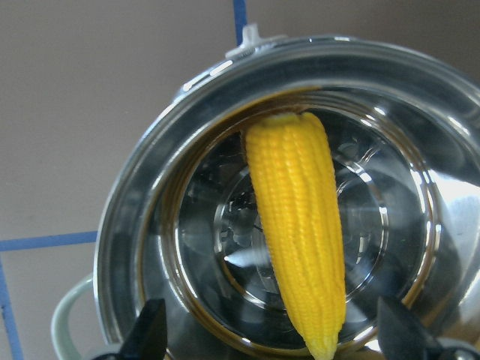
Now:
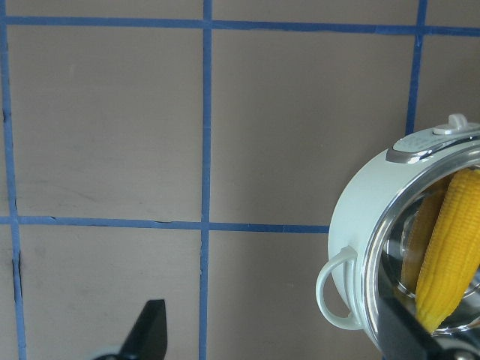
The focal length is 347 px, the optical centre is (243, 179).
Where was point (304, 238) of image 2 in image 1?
hidden
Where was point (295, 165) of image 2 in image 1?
[92, 143]
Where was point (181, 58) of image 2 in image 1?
out of view
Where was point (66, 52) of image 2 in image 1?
out of view
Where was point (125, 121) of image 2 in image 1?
out of view
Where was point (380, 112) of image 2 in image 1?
[197, 50]
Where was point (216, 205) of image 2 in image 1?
out of view
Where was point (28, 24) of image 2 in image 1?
out of view
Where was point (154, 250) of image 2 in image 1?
out of view
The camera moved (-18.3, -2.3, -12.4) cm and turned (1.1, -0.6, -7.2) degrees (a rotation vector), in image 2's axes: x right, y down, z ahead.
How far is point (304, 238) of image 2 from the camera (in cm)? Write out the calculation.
Same point in image 1: hidden, so can't triangulate
Estimated depth ≈ 43.0 cm
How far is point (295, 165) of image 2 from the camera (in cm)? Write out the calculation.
Same point in image 1: (92, 143)
Lens distortion: small
Corrected for the turn = (92, 143) rotated by (-1.1, 0.6, 7.2) degrees = (102, 132)
Parallax in x = 102 - 295 = -193 px
Pixels from centre = 102 - 243 = -141 px
Depth = (focal length * move right - pixels from centre * move ahead) / parallax = (347 * (-18.3) - (-141) * (-12.4)) / (-193) = (-6350.1 - 1748.4) / (-193) = -8098.5 / (-193) = 42.0 cm
